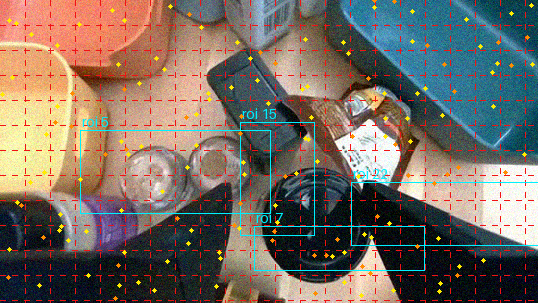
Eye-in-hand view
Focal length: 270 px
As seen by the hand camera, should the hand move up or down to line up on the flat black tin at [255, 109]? up
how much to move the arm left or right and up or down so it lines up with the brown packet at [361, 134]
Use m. right by 0.048, up by 0.007
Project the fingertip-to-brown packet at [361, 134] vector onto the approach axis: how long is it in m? 0.065
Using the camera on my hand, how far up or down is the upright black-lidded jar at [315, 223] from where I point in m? down by 0.008
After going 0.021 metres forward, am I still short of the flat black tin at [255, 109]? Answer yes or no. yes
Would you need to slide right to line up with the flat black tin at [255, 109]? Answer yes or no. no
